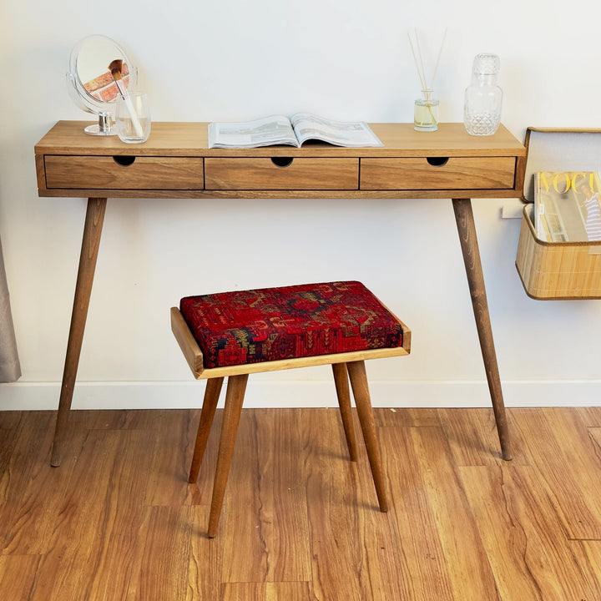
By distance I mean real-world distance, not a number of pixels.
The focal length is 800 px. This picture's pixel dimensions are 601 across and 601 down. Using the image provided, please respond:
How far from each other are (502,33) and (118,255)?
1241 mm

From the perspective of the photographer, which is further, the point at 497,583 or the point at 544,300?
the point at 544,300

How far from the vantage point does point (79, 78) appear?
2057 millimetres

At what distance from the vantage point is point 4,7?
2094 millimetres

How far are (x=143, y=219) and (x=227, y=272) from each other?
0.94ft

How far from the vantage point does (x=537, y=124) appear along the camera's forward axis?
2262 millimetres

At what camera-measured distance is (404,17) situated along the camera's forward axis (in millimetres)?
2143

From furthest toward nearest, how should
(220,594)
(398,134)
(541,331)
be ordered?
(541,331)
(398,134)
(220,594)

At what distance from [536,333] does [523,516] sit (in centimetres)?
66

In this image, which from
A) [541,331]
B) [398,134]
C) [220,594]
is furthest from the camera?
[541,331]

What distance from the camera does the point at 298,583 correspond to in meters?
1.80

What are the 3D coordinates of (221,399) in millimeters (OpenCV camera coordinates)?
(-252, 316, 2564)

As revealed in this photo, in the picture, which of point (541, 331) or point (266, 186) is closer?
point (266, 186)

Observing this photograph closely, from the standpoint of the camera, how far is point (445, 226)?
236 centimetres

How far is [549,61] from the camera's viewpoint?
220cm

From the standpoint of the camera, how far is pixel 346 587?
1792 mm

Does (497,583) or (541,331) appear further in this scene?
(541,331)

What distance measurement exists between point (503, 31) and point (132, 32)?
0.99 m

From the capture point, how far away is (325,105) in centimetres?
222

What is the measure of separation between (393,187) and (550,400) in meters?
0.98

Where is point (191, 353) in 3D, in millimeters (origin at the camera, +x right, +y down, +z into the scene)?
(-240, 117, 1770)

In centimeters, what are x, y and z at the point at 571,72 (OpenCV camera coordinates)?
(75, -63, 221)

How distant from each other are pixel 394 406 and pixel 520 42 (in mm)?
1142
